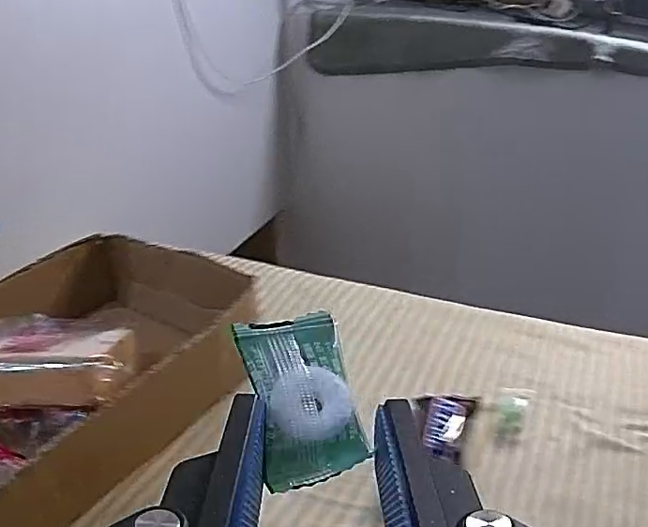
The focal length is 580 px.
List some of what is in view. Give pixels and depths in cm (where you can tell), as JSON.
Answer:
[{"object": "dark wrapper", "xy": [447, 421], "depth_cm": 30.7}, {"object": "green ring-candy packet", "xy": [307, 412]}]

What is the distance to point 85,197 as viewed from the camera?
519 millimetres

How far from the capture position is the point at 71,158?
1.616 feet

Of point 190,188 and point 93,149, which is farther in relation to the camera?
point 190,188

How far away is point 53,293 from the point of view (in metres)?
0.390

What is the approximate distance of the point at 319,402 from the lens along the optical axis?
0.120 metres

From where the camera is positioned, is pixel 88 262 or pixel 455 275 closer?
pixel 88 262

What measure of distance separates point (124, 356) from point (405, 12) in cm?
67.0

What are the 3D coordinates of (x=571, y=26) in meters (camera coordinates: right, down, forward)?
(0.372, -0.355, 0.759)

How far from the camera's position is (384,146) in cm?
83.0

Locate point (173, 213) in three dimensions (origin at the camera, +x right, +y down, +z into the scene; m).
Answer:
(-0.177, -0.060, 0.666)

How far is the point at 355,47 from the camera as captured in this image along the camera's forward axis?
781mm

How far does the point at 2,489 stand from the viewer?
8.10 inches

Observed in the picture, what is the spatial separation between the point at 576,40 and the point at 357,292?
18.85 inches

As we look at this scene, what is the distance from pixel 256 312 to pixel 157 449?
0.102 m

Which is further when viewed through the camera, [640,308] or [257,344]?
[640,308]

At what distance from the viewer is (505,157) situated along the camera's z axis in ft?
2.514

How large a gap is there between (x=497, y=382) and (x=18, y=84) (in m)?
0.429
